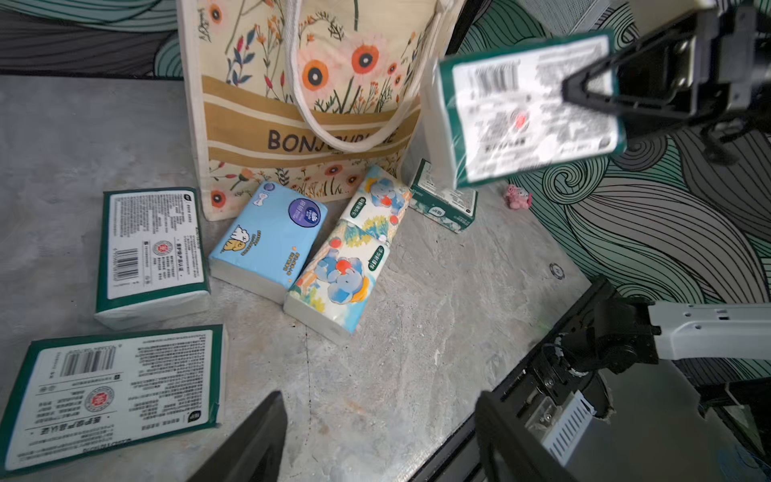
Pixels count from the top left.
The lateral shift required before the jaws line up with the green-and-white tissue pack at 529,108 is 4.8in to the right.
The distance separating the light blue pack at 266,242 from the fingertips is 11.3in.
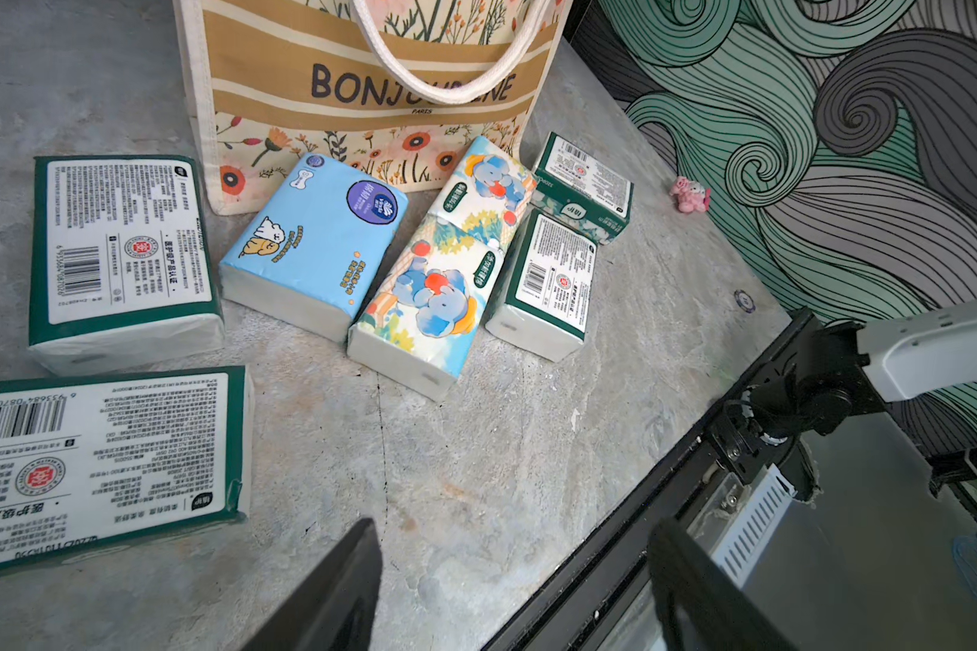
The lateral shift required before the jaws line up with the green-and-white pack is 8.7in to the left.
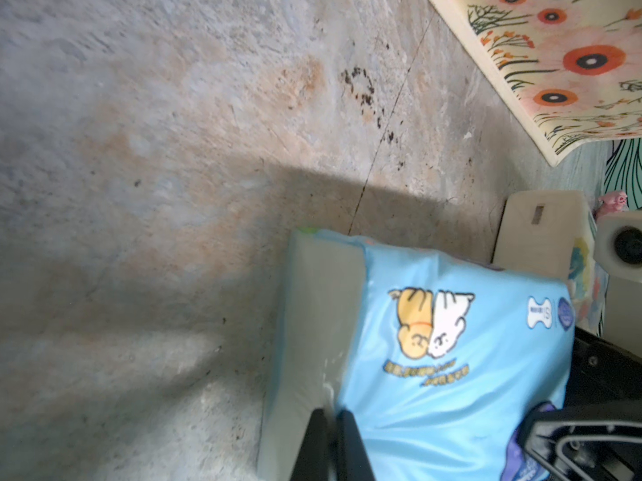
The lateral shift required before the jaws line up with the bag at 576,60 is 6.2in to the right.
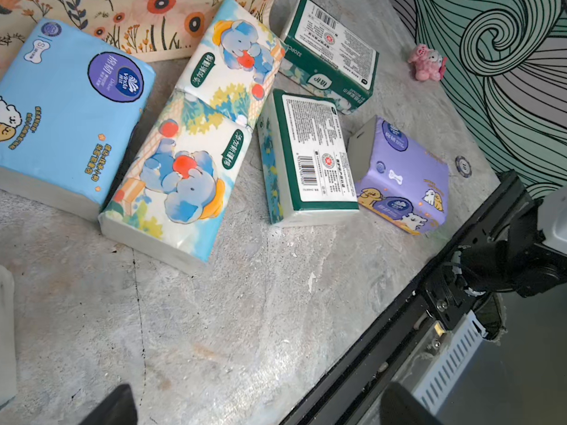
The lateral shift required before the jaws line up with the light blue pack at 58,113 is 6.3in to the left.
